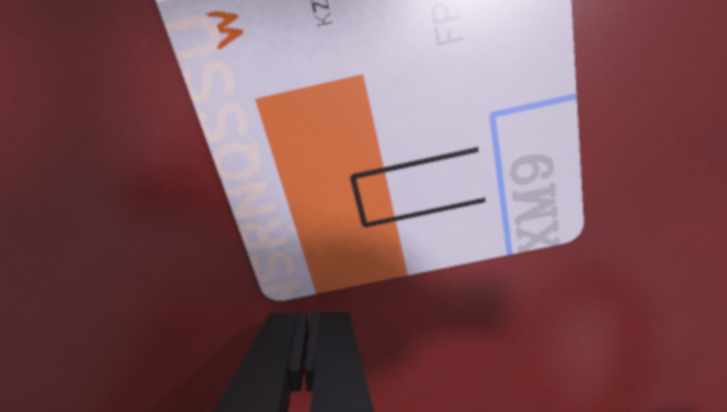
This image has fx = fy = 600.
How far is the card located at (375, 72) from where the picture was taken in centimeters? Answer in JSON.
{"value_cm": 8.5}
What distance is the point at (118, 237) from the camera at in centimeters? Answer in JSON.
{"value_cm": 9.6}
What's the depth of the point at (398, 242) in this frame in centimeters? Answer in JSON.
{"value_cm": 9.7}
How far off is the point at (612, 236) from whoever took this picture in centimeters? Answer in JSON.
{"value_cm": 9.9}
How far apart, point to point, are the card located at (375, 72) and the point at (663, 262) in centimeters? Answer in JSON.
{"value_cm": 5.9}
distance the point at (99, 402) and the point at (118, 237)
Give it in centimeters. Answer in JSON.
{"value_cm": 3.7}
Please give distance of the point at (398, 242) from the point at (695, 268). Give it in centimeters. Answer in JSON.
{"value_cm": 5.2}
